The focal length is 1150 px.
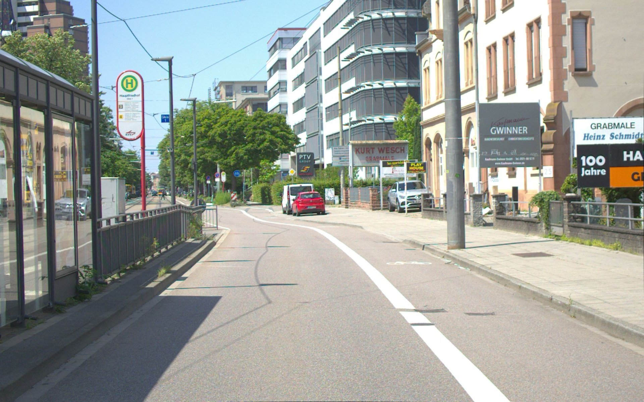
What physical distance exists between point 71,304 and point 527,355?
17.2ft

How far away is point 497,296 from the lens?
16.1 meters

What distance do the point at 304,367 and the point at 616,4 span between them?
106ft

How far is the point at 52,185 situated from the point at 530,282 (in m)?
7.79

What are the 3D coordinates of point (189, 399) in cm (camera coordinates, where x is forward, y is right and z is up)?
(832, -94, -146)

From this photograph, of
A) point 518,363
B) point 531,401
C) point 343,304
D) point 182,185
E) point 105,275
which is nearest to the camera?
point 531,401

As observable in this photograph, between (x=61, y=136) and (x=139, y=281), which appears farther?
(x=139, y=281)

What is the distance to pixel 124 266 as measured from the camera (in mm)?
17371

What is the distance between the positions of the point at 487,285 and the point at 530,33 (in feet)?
90.0

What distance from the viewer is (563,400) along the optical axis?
831 centimetres

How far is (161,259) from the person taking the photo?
2182 cm

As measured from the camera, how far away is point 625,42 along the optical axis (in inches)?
1550

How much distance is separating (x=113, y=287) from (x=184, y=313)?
2113mm

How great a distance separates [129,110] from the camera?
2295 centimetres

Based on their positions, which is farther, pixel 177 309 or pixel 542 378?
pixel 177 309

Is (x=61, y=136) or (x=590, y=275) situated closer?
(x=61, y=136)

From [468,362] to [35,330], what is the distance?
4.25 meters

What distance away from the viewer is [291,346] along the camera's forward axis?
11.1 meters

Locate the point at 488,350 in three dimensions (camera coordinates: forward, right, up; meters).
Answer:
(10.88, 1.60, -1.45)

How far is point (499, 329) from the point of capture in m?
12.5

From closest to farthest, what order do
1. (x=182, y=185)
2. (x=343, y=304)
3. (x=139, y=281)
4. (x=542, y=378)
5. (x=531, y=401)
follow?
(x=531, y=401) → (x=542, y=378) → (x=343, y=304) → (x=139, y=281) → (x=182, y=185)

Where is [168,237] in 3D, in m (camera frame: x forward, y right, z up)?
(23.75, -3.12, -0.82)

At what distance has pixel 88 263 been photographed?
14198mm
